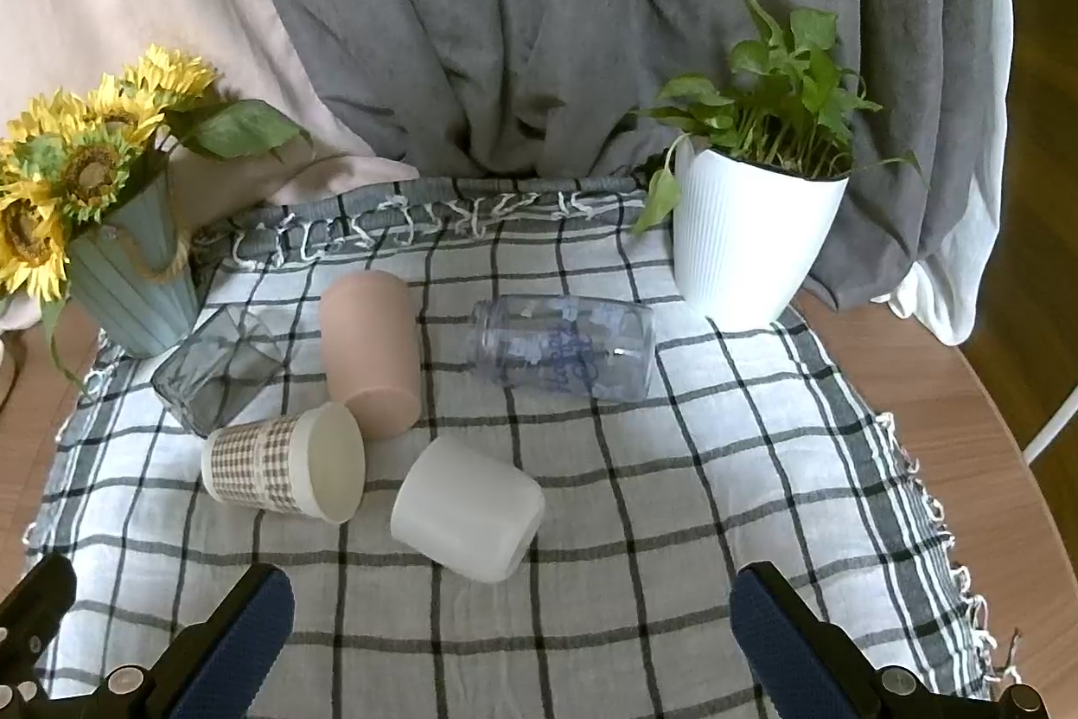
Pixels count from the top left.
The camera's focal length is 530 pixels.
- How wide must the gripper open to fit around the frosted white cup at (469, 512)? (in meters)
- approx. 0.07 meters
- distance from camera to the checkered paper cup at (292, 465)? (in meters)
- approx. 0.28 meters
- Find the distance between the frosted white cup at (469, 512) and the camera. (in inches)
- approx. 10 inches
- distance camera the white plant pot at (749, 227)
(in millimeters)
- approx. 339 millimeters
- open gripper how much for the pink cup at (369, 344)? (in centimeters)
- approx. 7 centimeters
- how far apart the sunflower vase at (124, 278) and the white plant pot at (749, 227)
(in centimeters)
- approx. 50 centimeters
